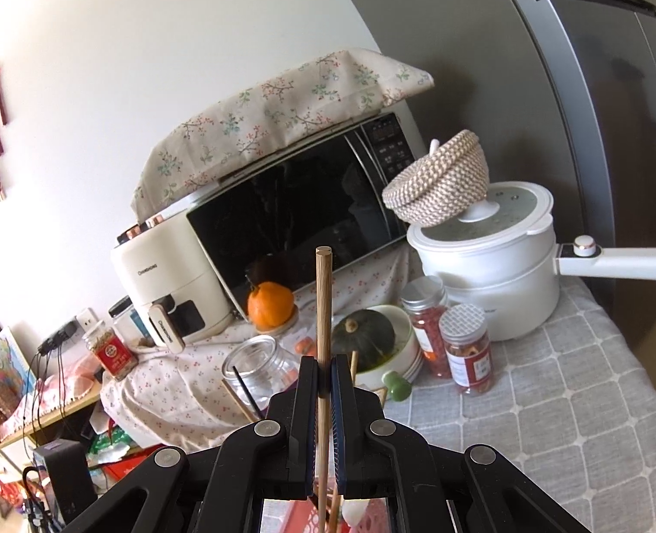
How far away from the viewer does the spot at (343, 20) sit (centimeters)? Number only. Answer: 77.0
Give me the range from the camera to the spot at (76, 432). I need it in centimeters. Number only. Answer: 67.7
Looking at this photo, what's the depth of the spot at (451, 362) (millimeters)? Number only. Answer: 368
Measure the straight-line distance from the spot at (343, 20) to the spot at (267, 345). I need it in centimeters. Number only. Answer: 95.4
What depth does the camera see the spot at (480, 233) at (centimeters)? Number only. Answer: 38.6
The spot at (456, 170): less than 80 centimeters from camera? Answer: Yes
